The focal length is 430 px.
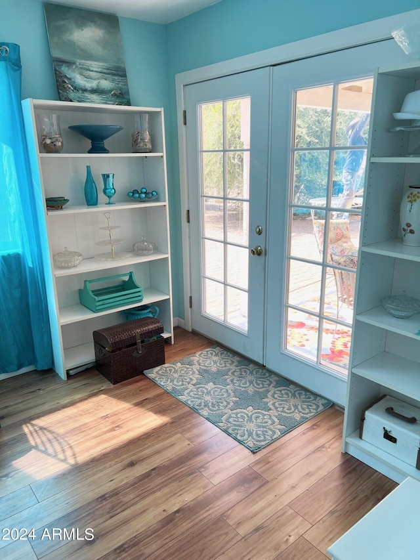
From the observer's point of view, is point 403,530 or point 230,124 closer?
point 403,530

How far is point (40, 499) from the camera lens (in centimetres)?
197

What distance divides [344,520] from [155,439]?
3.38 ft

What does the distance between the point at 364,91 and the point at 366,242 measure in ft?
2.59

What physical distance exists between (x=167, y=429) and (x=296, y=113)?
6.38 feet

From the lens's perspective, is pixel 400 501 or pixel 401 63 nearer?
pixel 400 501

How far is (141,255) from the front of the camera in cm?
330

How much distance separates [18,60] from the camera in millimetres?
2609

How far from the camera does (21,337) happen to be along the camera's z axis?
118 inches

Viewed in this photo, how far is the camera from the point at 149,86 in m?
3.31

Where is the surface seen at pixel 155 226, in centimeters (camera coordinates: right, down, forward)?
(-43, -42, 339)

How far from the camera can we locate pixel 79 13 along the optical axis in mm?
2848

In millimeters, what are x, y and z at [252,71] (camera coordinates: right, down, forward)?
(261, -1289, 2674)

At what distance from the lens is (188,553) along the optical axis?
5.56 feet

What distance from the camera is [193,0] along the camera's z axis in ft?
9.14

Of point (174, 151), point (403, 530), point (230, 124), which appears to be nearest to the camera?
point (403, 530)

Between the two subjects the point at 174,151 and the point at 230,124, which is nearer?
the point at 230,124

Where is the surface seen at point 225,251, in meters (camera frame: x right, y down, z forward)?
(0.11, -0.21, 3.21)

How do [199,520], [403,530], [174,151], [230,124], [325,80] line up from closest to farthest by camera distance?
[403,530] < [199,520] < [325,80] < [230,124] < [174,151]

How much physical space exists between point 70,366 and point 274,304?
4.88 ft

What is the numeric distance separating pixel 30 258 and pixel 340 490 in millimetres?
2285

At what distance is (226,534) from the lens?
177 cm

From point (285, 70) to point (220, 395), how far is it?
1974mm
